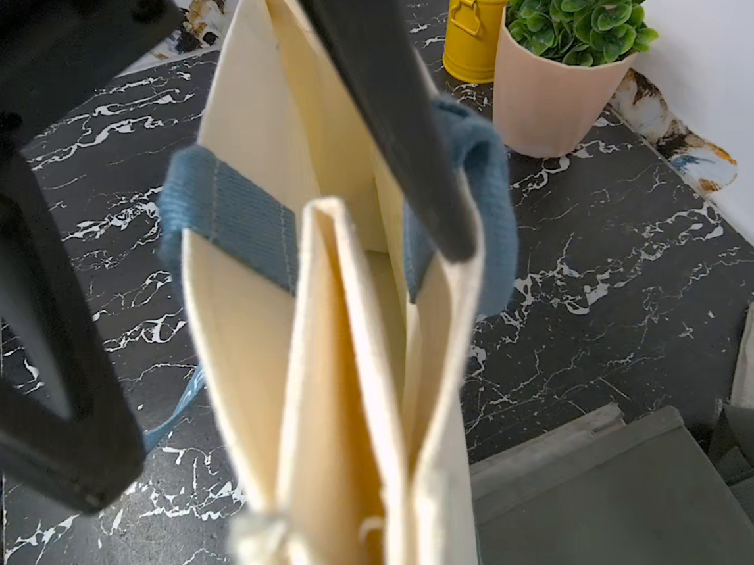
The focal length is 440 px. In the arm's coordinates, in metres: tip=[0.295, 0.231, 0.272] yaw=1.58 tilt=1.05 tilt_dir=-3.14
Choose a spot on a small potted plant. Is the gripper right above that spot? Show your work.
Small potted plant: pixel (574, 26)
Spot straight below the gripper: (394, 529)
Offset right in the image ≈ 0.162 m
Offset up in the image ≈ 0.390 m
Image right, in the arm's axes = (cos(yaw), sin(yaw)) = (cos(1.58), sin(1.58)) = (-0.009, 1.000)
Image up, in the arm's axes = (-sin(yaw), cos(yaw)) = (-1.000, -0.009)
Move = offset right × image right + offset up × image up = 0.162 × (-0.009, 1.000) + 0.390 × (-1.000, -0.009) = (-0.391, 0.158) m
Target = tip + move = (0.295, 0.231) + (-0.391, 0.158) = (-0.096, 0.389) m
Length of the move = √((-0.391)² + 0.158²) = 0.422 m
Lined up (within 0.02 m)? 0.422 ≥ 0.02, so no
